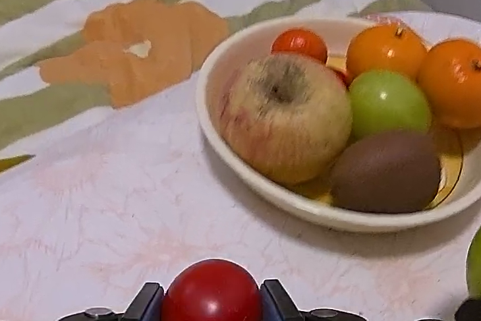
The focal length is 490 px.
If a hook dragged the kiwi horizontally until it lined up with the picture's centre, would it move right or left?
Left
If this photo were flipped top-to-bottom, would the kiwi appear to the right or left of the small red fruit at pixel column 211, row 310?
Right
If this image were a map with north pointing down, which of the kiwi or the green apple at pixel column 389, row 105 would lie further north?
The kiwi
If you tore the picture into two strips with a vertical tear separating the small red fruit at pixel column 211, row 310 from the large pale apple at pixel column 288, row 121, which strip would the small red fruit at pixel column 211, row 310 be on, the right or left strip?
Left
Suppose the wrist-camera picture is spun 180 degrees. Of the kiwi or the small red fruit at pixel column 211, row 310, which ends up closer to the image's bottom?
The kiwi
